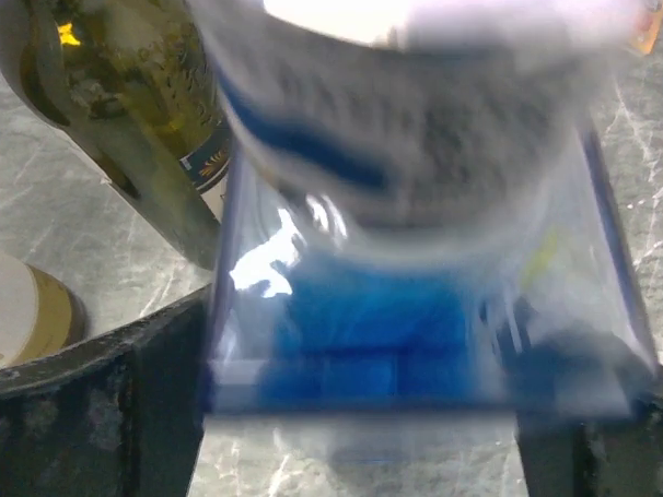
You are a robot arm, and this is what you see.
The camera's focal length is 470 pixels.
the bottle @ x=96, y=40 offset left or right of the gripper	Left 90 millimeters.
the bottle @ x=96, y=40 forward offset from the gripper tips along the tool axis	69 millimeters.
